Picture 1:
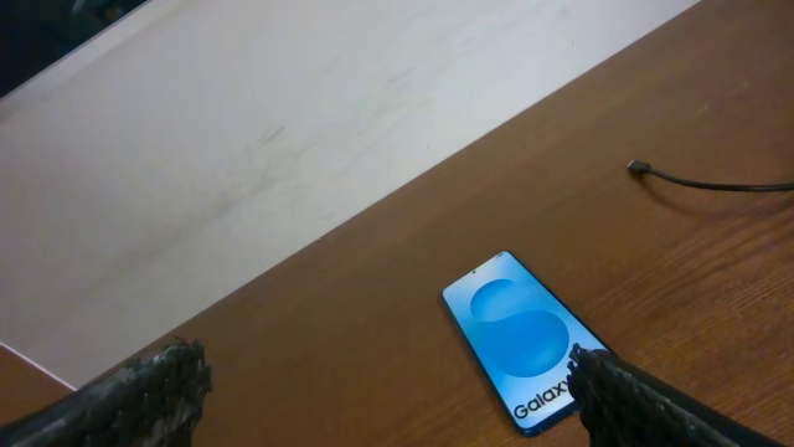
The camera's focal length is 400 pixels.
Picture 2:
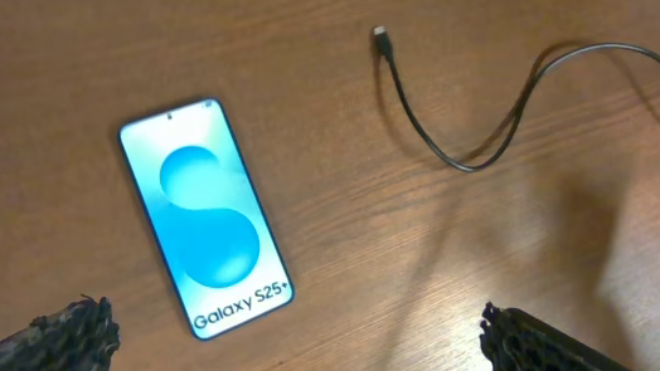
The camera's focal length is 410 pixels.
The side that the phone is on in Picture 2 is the left.
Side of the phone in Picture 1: right.
